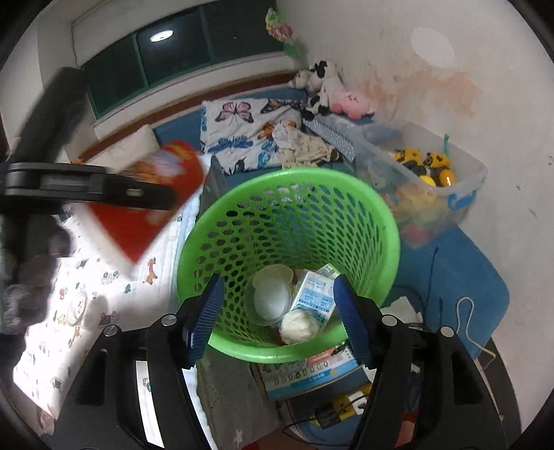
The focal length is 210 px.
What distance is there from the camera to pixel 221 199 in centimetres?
32.5

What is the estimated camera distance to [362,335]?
7.3 cm

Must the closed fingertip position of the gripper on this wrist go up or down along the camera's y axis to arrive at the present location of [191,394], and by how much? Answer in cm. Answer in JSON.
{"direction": "down", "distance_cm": 13.1}

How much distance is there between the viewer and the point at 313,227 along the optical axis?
14.93 inches

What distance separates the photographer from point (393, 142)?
0.744 metres

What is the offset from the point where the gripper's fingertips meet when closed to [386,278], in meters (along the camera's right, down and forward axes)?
(0.094, 0.012, 0.037)

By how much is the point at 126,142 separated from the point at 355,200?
1329 millimetres

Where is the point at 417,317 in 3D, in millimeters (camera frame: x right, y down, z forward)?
(340, 231, 404)

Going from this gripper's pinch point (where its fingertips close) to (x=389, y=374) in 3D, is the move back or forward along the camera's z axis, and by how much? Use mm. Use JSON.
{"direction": "back", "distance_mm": 82}

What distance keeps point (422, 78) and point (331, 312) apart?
0.820 metres

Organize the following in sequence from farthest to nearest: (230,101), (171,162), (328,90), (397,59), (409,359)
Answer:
(230,101)
(328,90)
(397,59)
(171,162)
(409,359)

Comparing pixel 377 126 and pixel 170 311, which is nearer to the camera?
pixel 170 311

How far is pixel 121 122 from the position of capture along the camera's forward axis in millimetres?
1462

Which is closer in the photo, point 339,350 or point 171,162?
point 171,162

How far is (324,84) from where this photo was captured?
96.5 cm

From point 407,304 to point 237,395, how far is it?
442mm

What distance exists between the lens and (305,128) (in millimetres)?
1169

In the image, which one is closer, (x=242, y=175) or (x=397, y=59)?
(x=397, y=59)

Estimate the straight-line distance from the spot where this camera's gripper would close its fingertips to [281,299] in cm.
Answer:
20.7

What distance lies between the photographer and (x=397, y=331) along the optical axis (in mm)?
66

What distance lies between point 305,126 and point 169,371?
1289mm

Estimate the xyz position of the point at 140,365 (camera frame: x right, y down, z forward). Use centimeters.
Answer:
(-16.4, 16.9, 17.0)

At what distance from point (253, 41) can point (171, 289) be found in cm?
216.0

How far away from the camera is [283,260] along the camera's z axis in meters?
0.439

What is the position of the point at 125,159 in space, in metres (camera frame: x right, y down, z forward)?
(-0.910, -0.381, 0.983)

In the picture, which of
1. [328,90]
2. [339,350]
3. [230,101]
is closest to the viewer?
[339,350]

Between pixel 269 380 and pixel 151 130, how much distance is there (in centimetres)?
135.7
